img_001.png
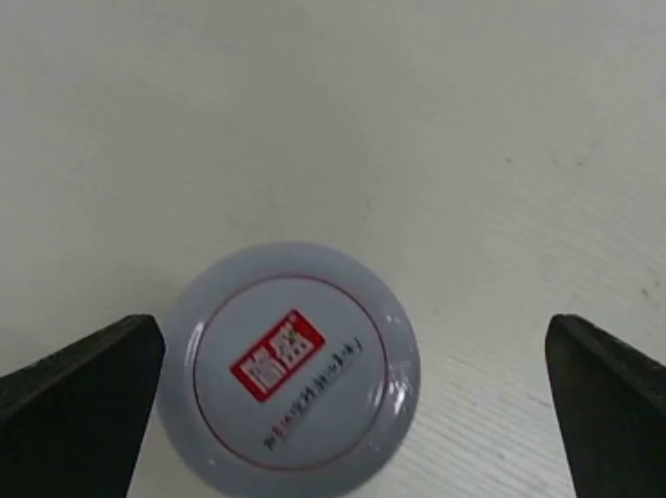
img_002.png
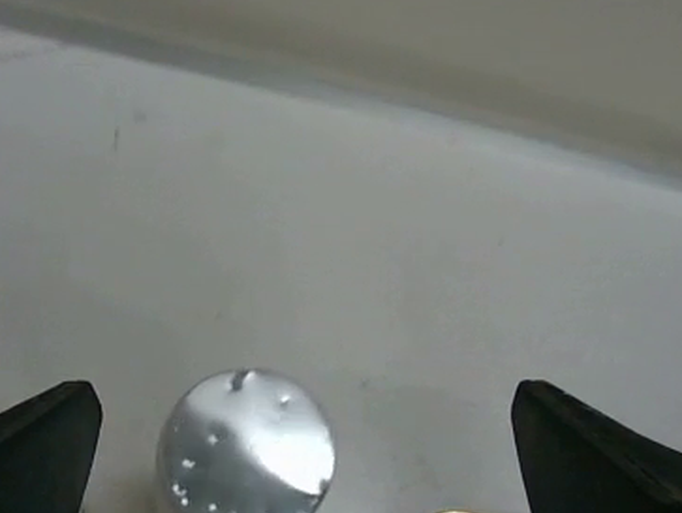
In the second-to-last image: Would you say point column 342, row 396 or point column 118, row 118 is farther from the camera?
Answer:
Point column 118, row 118.
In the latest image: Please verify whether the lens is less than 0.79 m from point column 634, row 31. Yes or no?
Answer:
Yes.
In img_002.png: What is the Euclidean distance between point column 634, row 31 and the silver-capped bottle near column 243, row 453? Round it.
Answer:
0.39 m.
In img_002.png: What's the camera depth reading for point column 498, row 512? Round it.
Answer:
0.39 m.
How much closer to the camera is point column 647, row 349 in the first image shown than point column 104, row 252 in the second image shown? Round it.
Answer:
0.14 m.
